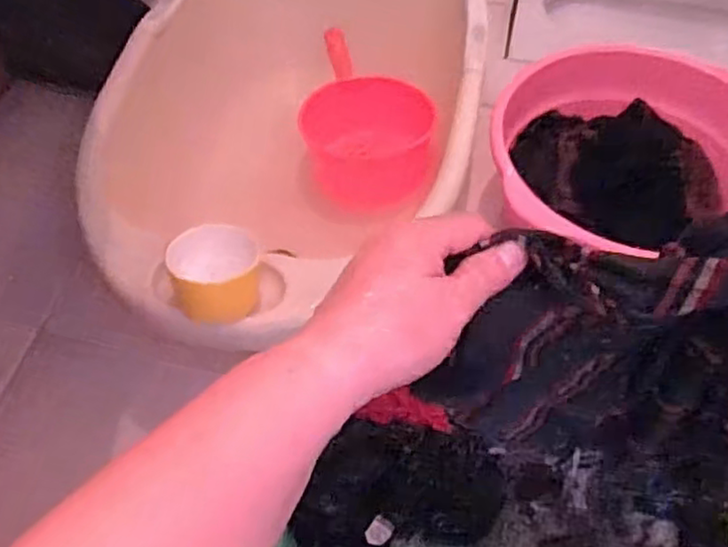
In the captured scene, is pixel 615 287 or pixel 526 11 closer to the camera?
pixel 615 287

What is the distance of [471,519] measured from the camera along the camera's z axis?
69.9 cm

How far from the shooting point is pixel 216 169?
44.63 inches

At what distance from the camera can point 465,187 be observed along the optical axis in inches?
43.48

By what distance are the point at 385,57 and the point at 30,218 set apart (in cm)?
62.4

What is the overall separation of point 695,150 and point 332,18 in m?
0.608

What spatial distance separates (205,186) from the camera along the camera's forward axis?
1.127 metres

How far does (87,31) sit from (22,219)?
1.233 ft

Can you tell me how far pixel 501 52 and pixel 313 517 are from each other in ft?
3.069

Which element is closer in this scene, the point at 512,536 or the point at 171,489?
the point at 171,489

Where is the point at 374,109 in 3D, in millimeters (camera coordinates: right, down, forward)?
(15, -240, 1014)

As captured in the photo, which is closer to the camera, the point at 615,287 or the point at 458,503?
the point at 615,287

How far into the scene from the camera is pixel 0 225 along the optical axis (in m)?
1.056

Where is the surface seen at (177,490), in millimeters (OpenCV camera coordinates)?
(-72, 84, 267)

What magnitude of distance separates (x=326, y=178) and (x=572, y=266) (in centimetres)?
76.1

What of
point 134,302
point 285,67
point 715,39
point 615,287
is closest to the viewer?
point 615,287

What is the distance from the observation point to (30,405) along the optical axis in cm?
90.8

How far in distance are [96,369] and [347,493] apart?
449mm

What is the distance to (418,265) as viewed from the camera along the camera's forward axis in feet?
1.109

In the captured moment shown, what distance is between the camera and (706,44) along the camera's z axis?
56.09 inches

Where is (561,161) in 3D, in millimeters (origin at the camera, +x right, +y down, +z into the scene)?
(282, -160, 985)

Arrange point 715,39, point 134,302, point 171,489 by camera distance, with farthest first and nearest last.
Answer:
1. point 715,39
2. point 134,302
3. point 171,489

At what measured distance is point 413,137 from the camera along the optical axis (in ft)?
3.353
